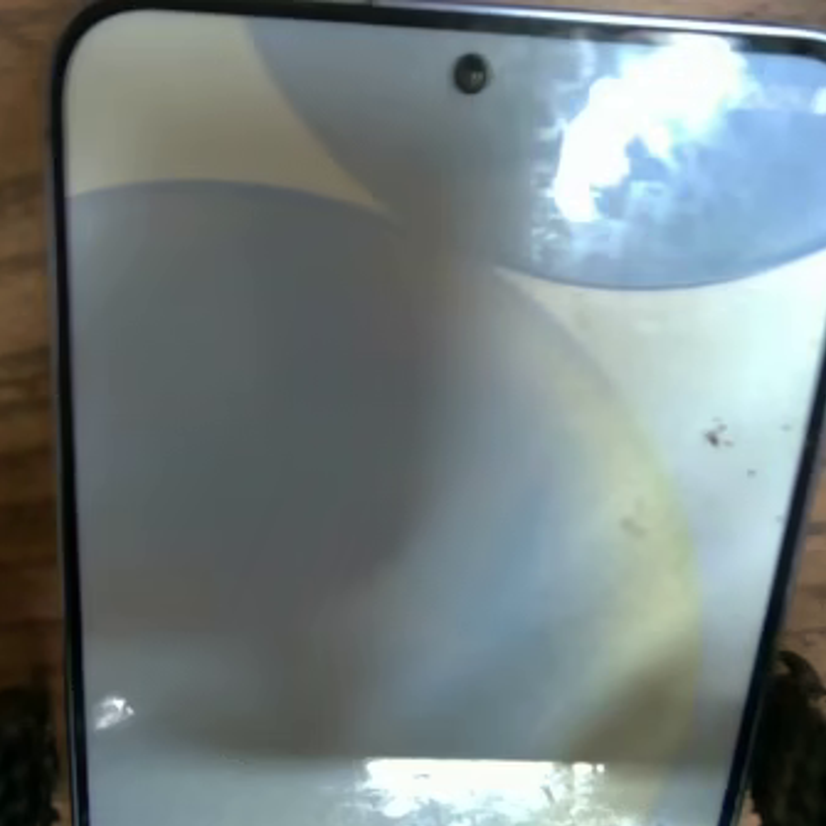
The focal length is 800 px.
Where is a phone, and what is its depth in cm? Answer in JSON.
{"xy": [462, 237], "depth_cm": 7.8}
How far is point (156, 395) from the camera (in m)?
0.082
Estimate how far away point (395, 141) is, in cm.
7.5
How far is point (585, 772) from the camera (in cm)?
9.5
